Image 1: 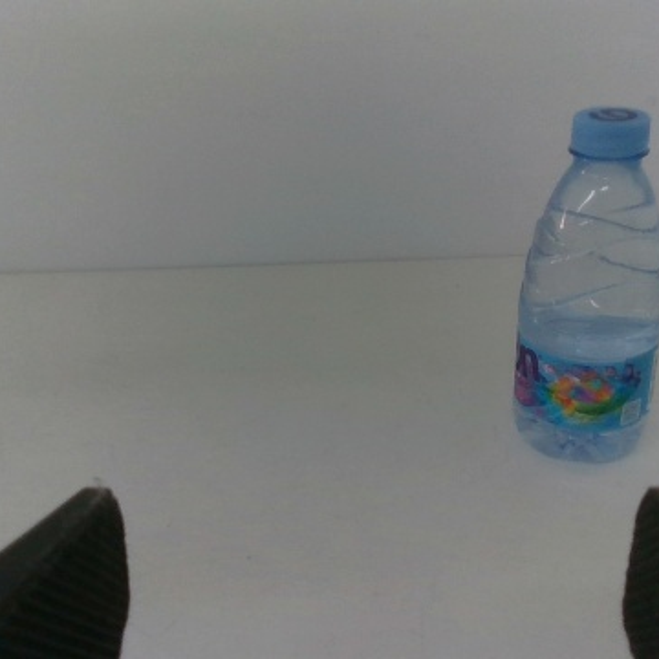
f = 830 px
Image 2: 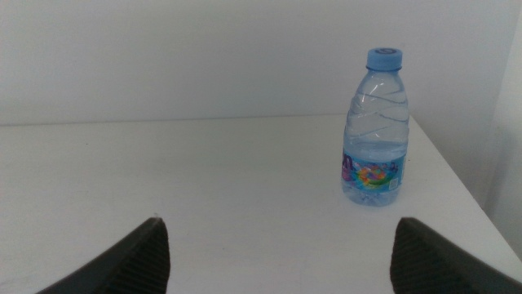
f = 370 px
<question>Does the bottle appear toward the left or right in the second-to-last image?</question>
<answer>right</answer>
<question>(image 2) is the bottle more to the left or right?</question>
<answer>right</answer>
